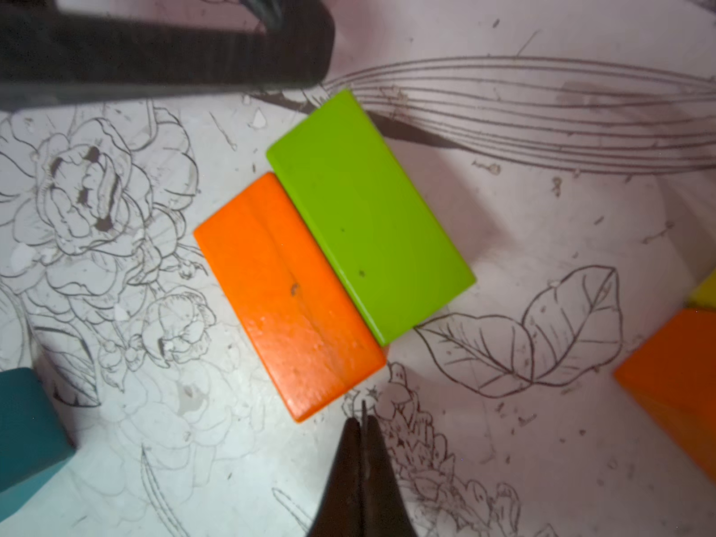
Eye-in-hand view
What is the depth value of pixel column 527, row 206?
=> ~4.0 inches
What is the depth value of pixel column 229, row 108?
=> ~4.7 inches
What is the depth value of pixel column 527, row 253?
=> ~4.0 inches
What is the depth value of pixel column 448, row 434?
=> ~4.1 inches
What is the depth value of pixel column 468, row 490?
=> ~4.0 inches
What is the depth value of pixel column 641, row 334?
=> ~3.8 inches
How much distance separates the camera from pixel column 101, row 269?
=> ~5.0 inches
